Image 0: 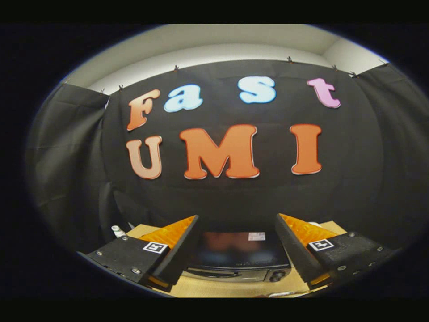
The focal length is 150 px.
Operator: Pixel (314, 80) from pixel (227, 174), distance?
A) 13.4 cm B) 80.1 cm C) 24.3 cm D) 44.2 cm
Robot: B
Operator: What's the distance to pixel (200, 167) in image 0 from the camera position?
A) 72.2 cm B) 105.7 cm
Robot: A
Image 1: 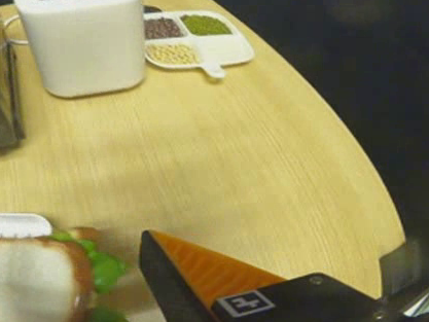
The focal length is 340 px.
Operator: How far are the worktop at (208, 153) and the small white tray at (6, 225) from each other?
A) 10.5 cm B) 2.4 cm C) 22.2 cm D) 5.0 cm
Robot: C
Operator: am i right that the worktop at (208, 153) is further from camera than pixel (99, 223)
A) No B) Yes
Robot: B
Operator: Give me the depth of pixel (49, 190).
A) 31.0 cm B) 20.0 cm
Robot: A
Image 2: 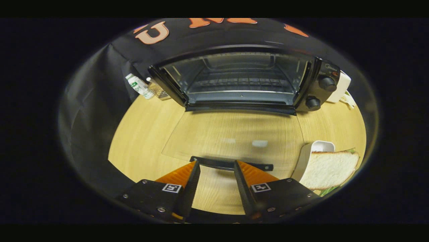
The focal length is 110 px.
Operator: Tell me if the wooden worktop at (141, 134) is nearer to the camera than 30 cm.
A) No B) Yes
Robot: A
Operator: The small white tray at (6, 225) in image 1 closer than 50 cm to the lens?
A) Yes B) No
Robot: A
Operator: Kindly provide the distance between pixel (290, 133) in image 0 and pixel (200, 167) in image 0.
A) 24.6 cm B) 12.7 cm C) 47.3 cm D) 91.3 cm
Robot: C
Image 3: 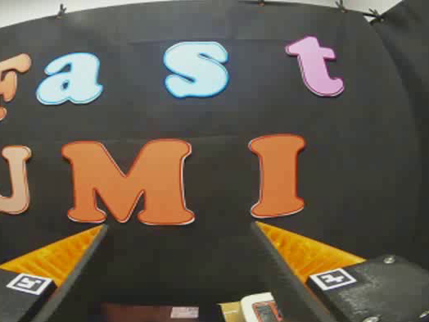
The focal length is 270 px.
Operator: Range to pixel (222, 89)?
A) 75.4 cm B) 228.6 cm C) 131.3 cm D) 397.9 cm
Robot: A
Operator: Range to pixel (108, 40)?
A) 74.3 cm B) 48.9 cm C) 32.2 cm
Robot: A
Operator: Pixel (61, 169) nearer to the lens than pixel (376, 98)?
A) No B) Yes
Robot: B
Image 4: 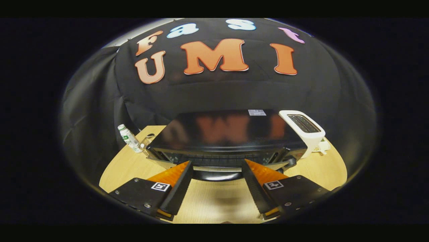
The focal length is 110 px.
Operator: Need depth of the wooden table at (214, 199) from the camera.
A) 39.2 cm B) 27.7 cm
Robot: B
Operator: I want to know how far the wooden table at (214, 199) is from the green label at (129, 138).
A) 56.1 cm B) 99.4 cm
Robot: A
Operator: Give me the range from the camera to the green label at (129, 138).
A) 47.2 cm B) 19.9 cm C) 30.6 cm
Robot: A
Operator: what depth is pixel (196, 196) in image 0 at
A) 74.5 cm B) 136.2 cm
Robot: A
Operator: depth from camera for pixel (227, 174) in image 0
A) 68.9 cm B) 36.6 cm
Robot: A
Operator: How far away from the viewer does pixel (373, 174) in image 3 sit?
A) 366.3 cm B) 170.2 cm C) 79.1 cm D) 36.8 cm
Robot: C
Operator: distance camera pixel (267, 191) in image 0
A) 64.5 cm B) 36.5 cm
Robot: A
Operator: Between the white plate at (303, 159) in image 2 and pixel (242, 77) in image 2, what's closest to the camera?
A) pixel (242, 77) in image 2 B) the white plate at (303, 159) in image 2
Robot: B
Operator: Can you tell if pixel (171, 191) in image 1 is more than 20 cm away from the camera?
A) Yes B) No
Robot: A
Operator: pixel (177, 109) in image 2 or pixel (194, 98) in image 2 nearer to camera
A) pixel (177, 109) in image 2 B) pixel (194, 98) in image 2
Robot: B
